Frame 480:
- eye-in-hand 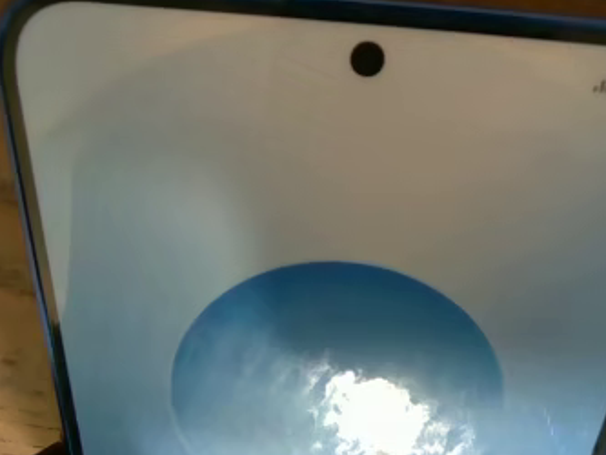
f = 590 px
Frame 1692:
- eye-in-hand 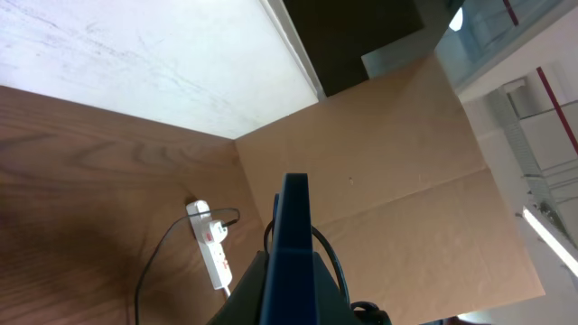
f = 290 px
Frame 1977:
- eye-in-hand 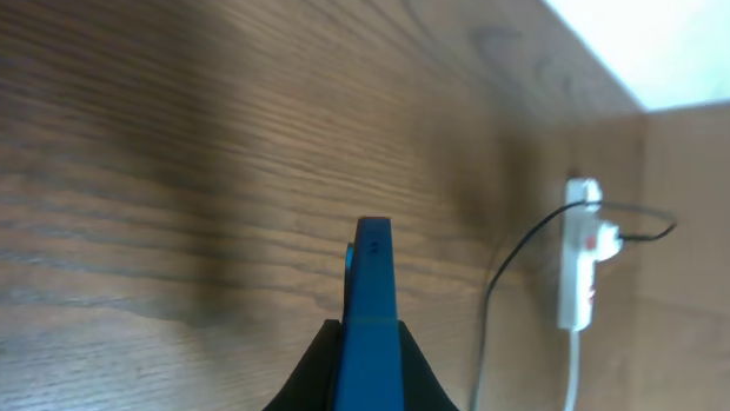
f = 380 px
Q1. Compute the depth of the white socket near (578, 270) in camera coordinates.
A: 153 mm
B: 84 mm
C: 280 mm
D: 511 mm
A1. D

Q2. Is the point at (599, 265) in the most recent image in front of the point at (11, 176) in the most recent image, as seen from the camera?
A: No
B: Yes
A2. A

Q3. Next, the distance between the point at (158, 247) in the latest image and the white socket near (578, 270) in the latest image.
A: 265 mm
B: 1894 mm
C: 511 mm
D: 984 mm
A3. C

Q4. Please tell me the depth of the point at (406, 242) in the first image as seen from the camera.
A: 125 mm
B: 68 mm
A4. B

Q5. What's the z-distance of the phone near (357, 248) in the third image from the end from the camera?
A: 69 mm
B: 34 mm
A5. A

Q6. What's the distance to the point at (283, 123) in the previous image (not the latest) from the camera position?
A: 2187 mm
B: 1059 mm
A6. B

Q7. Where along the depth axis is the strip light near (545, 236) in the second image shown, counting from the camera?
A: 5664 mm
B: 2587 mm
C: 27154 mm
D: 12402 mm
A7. B

